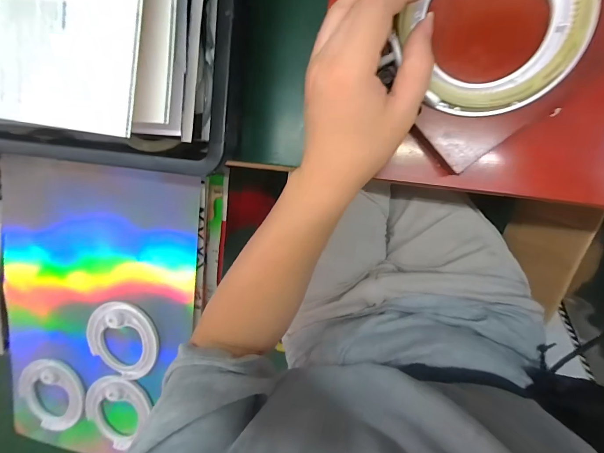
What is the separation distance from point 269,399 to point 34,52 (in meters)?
0.370

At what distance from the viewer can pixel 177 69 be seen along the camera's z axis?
25.9 centimetres

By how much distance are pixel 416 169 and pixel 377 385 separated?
0.774 ft

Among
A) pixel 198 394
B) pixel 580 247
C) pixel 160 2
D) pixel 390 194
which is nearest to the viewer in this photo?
pixel 160 2

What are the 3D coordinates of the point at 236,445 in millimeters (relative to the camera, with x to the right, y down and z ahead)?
(-53, 176, 263)

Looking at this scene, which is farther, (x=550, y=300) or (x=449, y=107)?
(x=550, y=300)

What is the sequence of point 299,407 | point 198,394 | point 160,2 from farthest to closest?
point 299,407 > point 198,394 > point 160,2

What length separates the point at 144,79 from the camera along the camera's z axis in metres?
0.233

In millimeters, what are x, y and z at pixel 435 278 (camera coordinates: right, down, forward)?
(183, 71, 450)

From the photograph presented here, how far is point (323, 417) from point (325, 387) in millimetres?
41

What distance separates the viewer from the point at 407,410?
0.967ft

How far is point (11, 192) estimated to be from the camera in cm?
61.3

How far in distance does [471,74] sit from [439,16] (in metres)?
0.051

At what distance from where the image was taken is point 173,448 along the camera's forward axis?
25.5 centimetres

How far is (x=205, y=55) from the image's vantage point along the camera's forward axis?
0.305m

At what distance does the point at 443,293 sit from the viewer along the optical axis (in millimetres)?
439

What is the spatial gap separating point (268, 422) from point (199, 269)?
0.295m

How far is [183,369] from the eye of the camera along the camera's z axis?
1.071ft

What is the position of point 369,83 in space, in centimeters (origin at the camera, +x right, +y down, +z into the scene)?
(4.5, -9.6, 22.1)

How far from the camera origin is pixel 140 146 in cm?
33.6

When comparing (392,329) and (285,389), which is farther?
(392,329)

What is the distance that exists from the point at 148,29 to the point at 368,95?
0.160 meters
